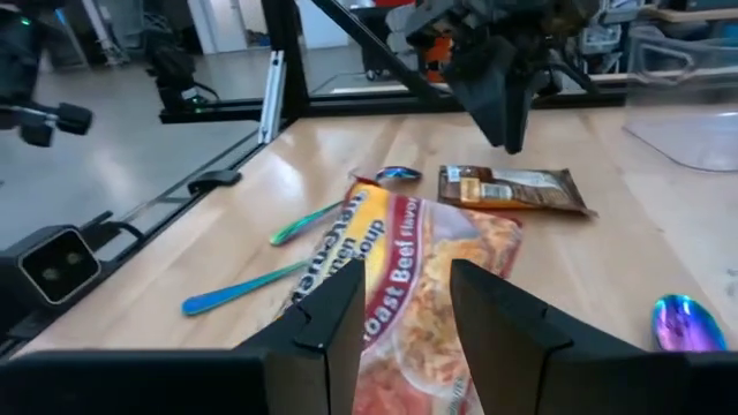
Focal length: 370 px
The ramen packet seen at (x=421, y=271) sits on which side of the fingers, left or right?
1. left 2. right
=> 2
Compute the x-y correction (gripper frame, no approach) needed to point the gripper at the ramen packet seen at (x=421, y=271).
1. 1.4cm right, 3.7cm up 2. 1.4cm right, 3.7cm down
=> 2
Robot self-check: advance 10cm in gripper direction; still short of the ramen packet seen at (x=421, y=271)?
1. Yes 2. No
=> 2
